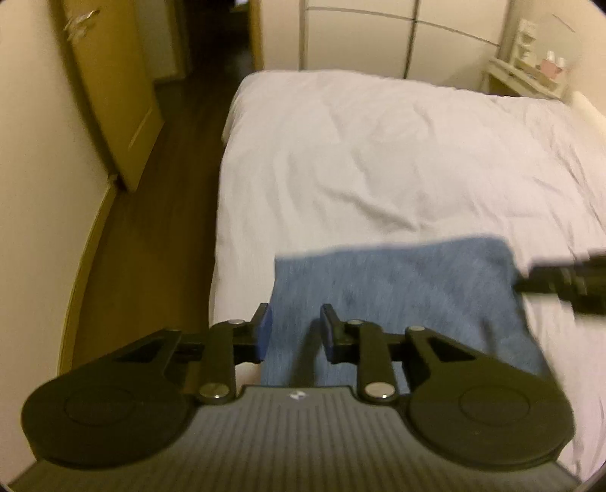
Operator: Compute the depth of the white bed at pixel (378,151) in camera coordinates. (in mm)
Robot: 581 mm
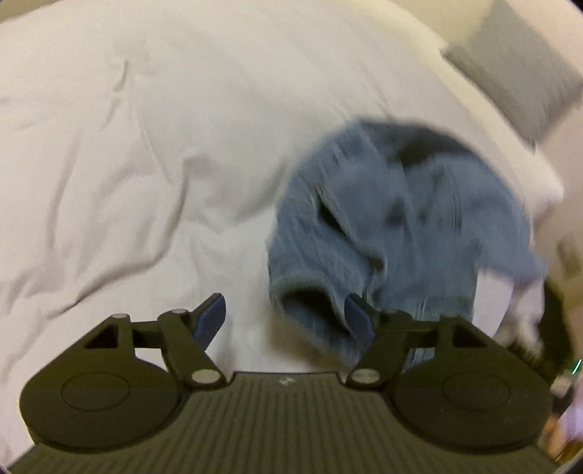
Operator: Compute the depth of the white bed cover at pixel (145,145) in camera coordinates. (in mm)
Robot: 305 mm
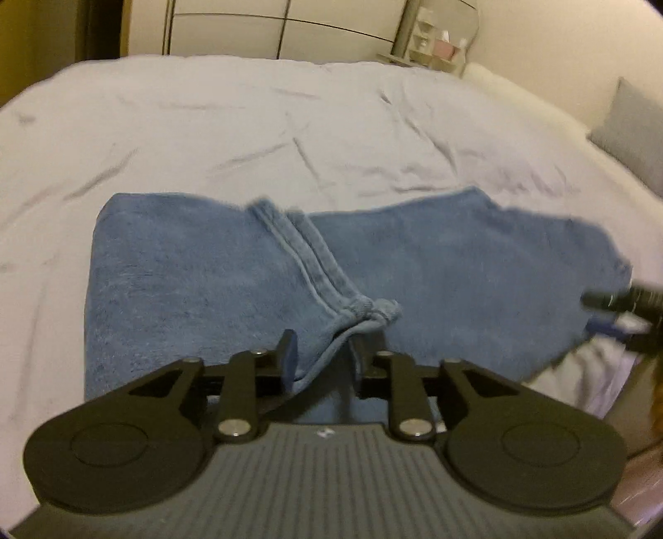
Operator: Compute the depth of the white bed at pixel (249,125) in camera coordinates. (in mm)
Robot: 492 mm
